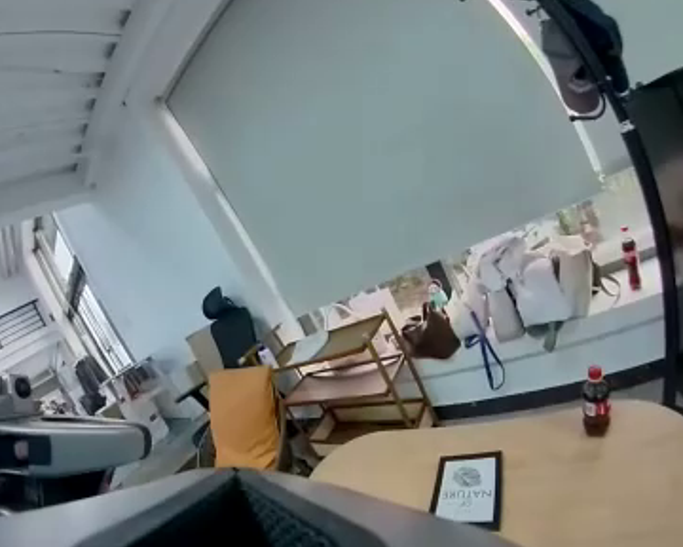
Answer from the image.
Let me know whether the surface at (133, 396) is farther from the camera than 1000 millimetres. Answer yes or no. Yes
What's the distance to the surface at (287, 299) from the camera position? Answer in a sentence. The surface at (287, 299) appears at a camera distance of 184.9 centimetres.
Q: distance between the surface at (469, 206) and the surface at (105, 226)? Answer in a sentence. In the real scene, the surface at (469, 206) and the surface at (105, 226) are separated by 282.8 centimetres, point to point.
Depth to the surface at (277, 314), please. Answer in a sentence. The distance between the lens and the surface at (277, 314) is 176.2 centimetres.
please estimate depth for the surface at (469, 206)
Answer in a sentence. The depth of the surface at (469, 206) is 130.2 centimetres.
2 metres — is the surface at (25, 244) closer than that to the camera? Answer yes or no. No
